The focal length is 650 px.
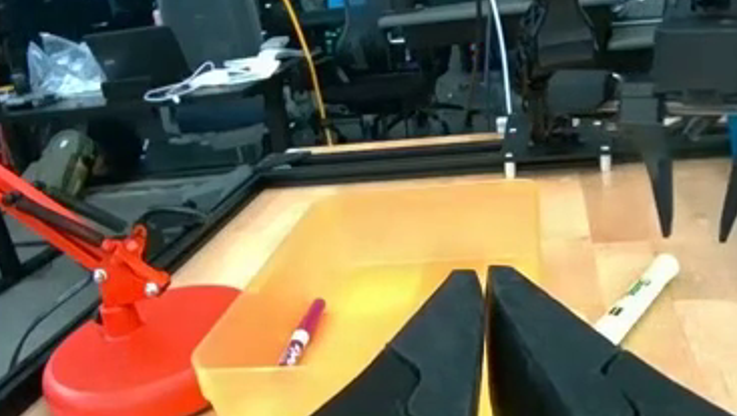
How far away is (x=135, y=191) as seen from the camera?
389.1cm

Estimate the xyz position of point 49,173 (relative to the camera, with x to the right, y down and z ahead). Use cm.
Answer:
(-180.3, -19.8, 384.0)

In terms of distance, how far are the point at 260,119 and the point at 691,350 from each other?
2192 millimetres

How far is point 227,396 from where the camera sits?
1.151 ft

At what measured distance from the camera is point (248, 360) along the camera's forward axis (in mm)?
412

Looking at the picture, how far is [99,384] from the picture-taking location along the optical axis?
1.379 feet

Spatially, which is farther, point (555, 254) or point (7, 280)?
point (7, 280)

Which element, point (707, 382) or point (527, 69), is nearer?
point (707, 382)

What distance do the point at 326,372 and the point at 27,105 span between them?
244.0 centimetres

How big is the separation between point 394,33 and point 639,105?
91.6cm

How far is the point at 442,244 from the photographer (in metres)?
0.558

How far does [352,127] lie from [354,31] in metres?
0.545

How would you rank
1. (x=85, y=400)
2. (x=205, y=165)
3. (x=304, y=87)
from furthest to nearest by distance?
(x=205, y=165)
(x=304, y=87)
(x=85, y=400)

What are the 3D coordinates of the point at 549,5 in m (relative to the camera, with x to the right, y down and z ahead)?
(0.186, -0.209, 0.649)

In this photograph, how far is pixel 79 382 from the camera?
426mm

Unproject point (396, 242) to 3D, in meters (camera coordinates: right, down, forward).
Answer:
(0.025, 0.029, 0.566)

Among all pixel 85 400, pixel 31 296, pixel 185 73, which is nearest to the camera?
pixel 85 400

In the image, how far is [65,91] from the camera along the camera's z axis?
8.255 feet

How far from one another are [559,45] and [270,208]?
0.368 meters

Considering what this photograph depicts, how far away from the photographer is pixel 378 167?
2.664ft

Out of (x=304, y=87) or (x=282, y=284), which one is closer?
(x=282, y=284)

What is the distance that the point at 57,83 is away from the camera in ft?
8.377

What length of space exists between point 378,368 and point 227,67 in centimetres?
245.2
